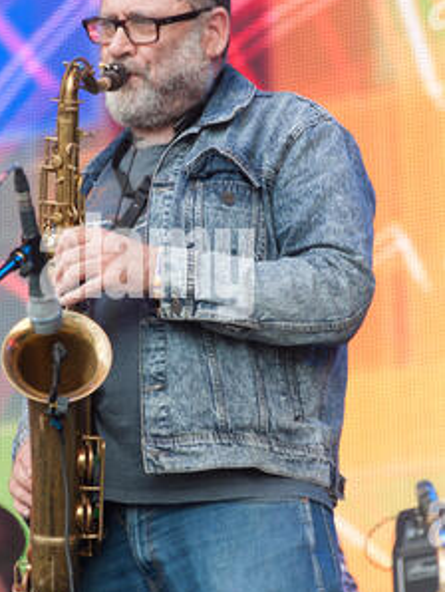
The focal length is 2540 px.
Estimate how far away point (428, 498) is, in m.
7.98
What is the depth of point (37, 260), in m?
4.19
